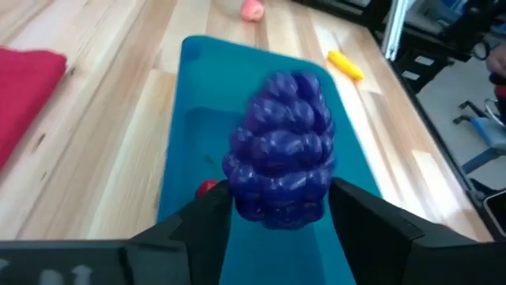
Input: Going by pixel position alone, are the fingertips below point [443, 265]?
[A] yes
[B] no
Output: [B]
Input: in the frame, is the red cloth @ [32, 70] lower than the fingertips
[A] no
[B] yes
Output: [A]
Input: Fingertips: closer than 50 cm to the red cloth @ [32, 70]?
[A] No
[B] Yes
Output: [B]
